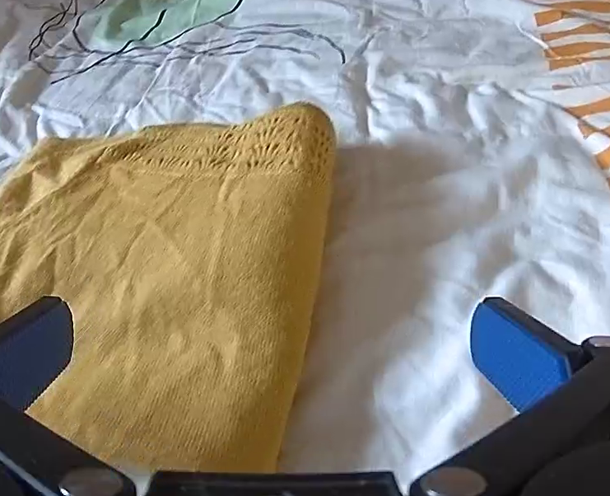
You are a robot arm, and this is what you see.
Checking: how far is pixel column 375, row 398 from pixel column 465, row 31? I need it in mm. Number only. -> 348
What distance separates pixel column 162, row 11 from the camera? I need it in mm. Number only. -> 630
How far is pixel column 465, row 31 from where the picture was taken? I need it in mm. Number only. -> 478
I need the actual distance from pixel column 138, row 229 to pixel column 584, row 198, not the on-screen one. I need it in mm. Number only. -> 241
